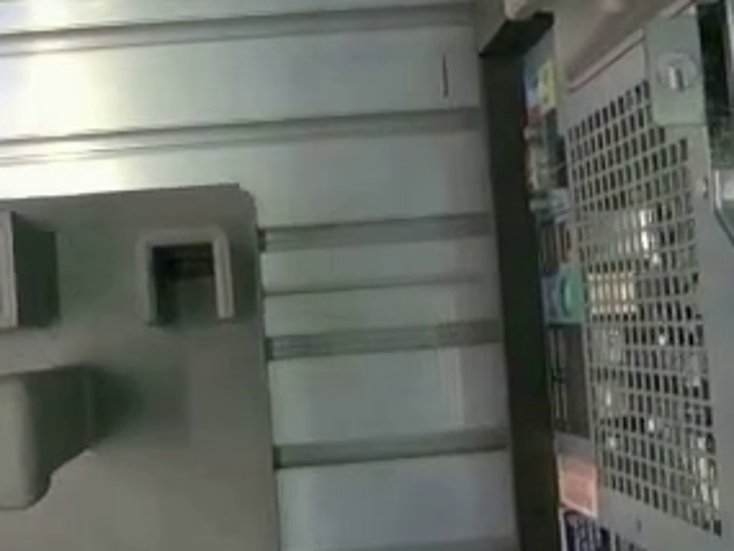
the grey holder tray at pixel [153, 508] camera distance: 35.7 centimetres.
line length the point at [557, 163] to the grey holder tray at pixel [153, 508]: 18.3 centimetres.
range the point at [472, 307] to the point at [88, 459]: 14.9 centimetres.
